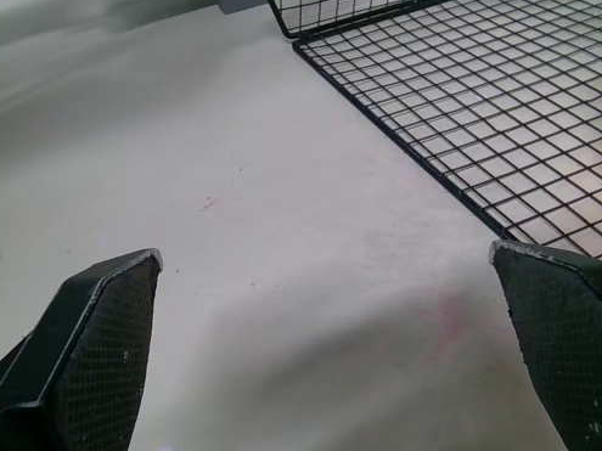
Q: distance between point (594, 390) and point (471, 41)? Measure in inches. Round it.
10 in
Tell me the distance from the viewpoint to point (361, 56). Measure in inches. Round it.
11 in
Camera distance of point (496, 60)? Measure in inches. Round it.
11 in
